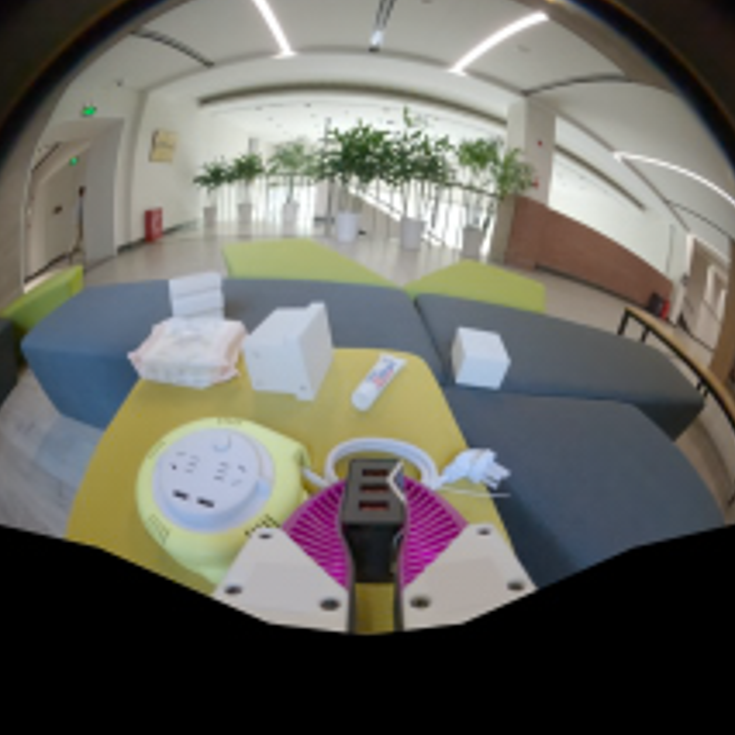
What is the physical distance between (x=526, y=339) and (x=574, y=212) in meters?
6.797

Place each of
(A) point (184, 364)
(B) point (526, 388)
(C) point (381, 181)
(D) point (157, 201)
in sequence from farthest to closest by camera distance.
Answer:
(D) point (157, 201) > (C) point (381, 181) > (B) point (526, 388) > (A) point (184, 364)

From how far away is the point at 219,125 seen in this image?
4352mm

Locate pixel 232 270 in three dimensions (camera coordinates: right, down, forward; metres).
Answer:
(-0.470, -0.336, 0.943)

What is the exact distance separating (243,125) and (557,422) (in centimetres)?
782.4

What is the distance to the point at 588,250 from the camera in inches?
153.79

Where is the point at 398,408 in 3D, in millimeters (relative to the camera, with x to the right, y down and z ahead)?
(35, 47, 338)

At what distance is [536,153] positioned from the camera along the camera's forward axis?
309.5cm

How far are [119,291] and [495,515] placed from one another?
1117 millimetres

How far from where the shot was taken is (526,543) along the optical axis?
275 millimetres

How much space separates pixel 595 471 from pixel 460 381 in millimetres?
267

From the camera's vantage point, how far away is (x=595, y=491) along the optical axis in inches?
11.21

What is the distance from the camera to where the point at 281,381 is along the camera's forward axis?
32.5 cm

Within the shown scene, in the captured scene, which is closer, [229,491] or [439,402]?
[229,491]

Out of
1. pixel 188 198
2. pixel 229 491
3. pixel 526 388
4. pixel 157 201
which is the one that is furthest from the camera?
pixel 188 198

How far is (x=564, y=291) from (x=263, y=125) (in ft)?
22.515

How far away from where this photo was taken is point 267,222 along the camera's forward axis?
4.978 meters

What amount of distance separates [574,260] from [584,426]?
5201 millimetres

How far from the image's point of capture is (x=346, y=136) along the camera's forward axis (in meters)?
2.831

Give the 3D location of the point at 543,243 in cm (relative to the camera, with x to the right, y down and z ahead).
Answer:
(280.8, -196.2, 390.6)

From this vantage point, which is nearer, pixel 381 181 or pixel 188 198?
pixel 381 181

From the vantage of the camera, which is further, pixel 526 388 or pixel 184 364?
pixel 526 388

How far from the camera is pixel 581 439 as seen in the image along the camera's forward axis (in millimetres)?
372
